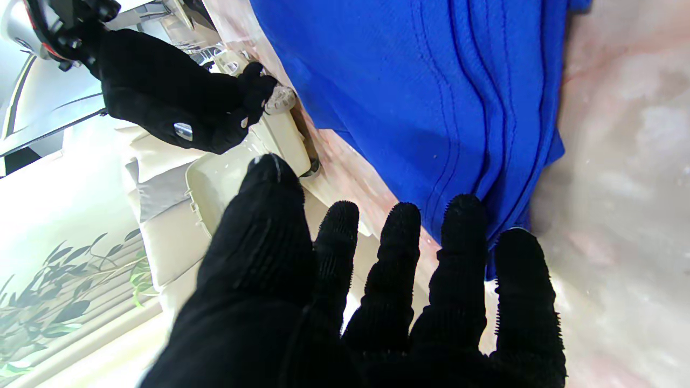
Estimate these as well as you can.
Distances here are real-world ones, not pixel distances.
(1) I'd like to know the distance between pixel <436, 54> and pixel <15, 80>. Round it. Spell it out.
Solution: one hundred sixteen inches
(2) Give me the range from the camera to pixel <485, 94>. Round it. Spell it out.
Solution: five inches
(3) Depth estimate for pixel <218, 202>, please. Round it. Spell it out.
Solution: twenty-seven inches
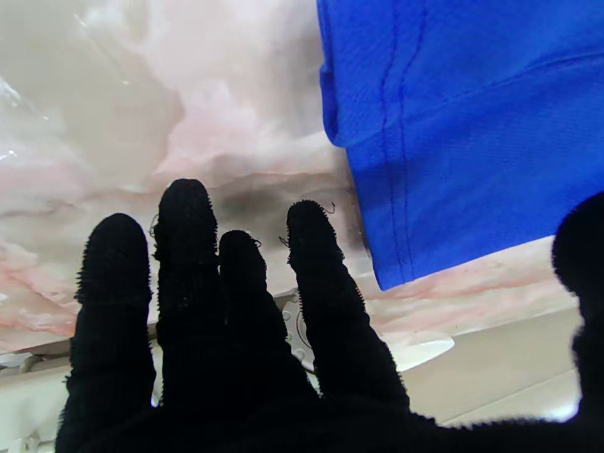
(4) I'd like to know the distance between pixel <26, 29> and the shirt located at <492, 126>. Round it. Spell it out.
Solution: six inches
(5) Give me the range from the camera to pixel <26, 29>. Round it. Spell it out.
Solution: three inches
(6) Depth estimate for the shirt located at <492, 126>, please. Round it. Spell it out.
Solution: six inches
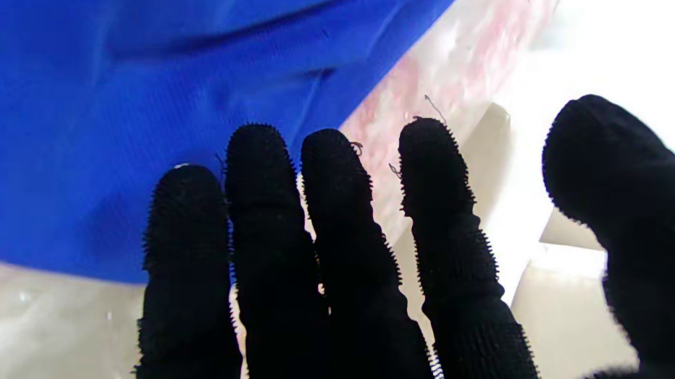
(7) I'd like to know the distance between pixel <278, 22> and the shirt located at <96, 69>. Round it. Spell it out.
Solution: three inches
(8) Give me the range from the camera to pixel <181, 32>. Round it. Spell it out.
Solution: six inches
(9) Depth estimate for pixel <278, 22>, please. Round it. Spell it out.
Solution: seven inches
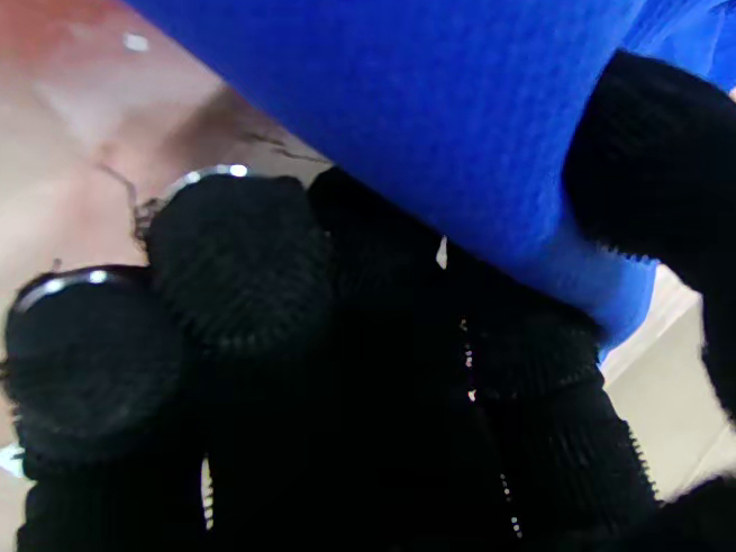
(10) I'd like to know the distance between pixel <490, 441> and pixel <274, 134>. Round it. Spell it out.
Solution: three inches
(11) Give me the range from the camera to pixel <116, 528>. Round it. Spell it out.
Solution: three inches
(12) Depth estimate for pixel <543, 235>, please. Round it. Spell it out.
Solution: three inches
